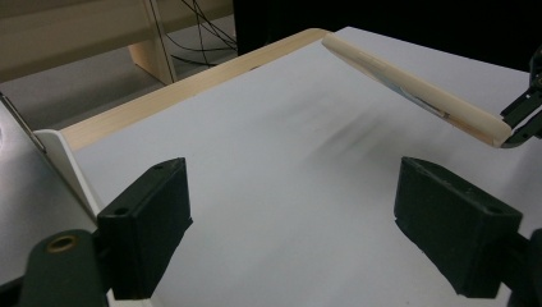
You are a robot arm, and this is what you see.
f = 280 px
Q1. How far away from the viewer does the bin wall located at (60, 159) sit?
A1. 0.200 metres.

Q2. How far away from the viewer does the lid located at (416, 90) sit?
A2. 0.203 metres.

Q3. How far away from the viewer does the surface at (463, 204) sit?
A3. 0.071 metres.

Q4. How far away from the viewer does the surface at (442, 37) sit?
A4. 0.942 metres.

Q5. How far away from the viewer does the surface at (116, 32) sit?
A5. 1.409 metres.

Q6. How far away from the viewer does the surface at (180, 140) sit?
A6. 0.335 metres.

